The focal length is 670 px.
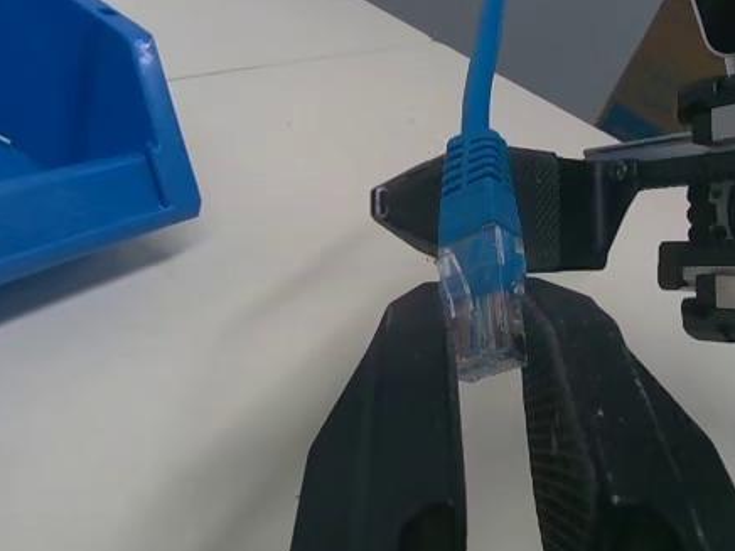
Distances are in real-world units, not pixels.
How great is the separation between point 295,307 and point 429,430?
0.669ft

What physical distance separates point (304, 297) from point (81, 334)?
84 millimetres

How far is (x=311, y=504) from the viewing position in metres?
0.063

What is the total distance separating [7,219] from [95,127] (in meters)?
0.068

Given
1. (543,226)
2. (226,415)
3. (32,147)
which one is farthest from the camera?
(32,147)

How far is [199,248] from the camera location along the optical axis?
0.276m

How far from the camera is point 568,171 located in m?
0.152

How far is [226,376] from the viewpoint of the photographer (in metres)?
0.229

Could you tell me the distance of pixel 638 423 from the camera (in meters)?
0.064

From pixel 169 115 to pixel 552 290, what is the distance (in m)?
0.189

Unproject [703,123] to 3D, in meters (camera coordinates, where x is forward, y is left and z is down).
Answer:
(0.151, -0.081, -0.036)

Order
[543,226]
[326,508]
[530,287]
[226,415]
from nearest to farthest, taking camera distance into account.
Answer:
[326,508], [530,287], [543,226], [226,415]

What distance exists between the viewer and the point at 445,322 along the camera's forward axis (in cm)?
8.2

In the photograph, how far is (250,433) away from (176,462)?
0.025 m

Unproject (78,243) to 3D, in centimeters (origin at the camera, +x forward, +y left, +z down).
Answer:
(21.5, 8.9, -1.0)

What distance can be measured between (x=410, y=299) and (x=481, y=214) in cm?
1.7

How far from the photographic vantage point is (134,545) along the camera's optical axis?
0.580 ft

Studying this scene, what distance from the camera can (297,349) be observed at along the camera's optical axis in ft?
0.819

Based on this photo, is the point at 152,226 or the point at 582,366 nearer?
the point at 582,366

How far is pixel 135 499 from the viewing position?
187mm

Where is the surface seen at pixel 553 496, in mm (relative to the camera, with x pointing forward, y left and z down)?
(69, -20, 23)

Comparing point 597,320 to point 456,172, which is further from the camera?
point 456,172

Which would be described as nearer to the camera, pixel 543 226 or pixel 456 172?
pixel 456 172
